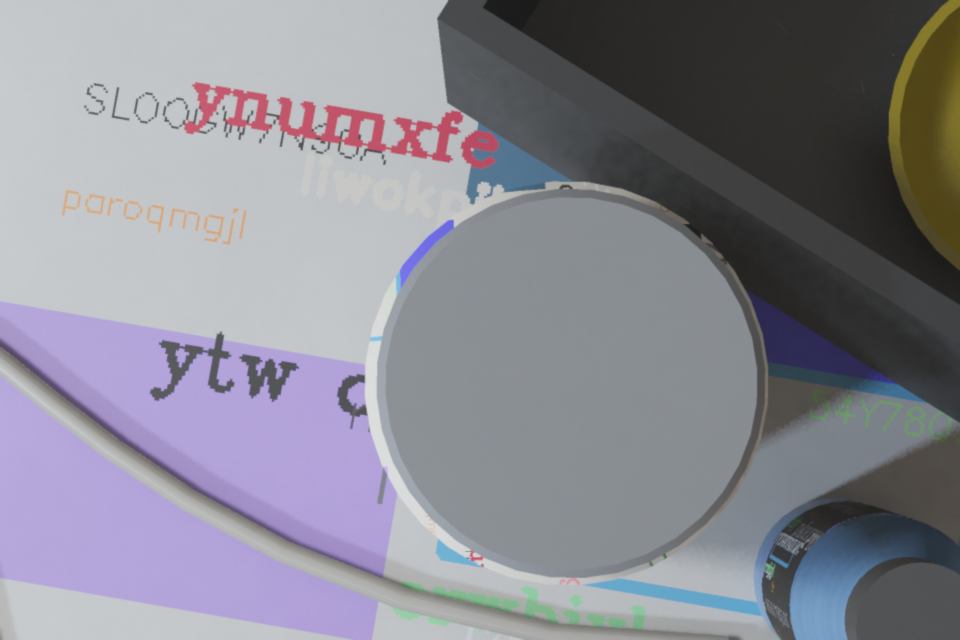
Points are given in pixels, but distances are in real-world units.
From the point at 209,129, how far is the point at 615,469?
0.197m

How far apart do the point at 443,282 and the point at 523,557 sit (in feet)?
0.193

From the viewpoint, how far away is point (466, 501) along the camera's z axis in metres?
0.366

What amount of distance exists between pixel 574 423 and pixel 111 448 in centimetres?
18.2

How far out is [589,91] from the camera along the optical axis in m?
0.389

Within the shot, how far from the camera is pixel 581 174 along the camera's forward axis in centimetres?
48.6

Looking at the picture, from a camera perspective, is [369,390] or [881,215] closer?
[369,390]

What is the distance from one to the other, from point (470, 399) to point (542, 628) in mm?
151

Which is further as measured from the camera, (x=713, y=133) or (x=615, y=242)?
(x=713, y=133)

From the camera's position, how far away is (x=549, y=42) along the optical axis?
0.507m

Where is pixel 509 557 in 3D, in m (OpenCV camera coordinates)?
(0.006, 0.049, 0.365)

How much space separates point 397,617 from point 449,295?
0.165 m

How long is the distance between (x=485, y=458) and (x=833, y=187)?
184 mm

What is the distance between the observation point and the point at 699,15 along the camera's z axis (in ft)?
1.665

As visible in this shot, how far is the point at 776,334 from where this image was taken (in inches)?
19.99

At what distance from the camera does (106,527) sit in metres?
0.506

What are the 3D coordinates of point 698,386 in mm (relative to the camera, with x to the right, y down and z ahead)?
(45, 14, 366)

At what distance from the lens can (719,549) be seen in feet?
1.659

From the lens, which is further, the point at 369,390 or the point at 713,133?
the point at 713,133

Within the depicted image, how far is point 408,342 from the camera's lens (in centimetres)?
36.7

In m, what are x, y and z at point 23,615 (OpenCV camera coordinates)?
(-0.129, 0.084, 0.505)
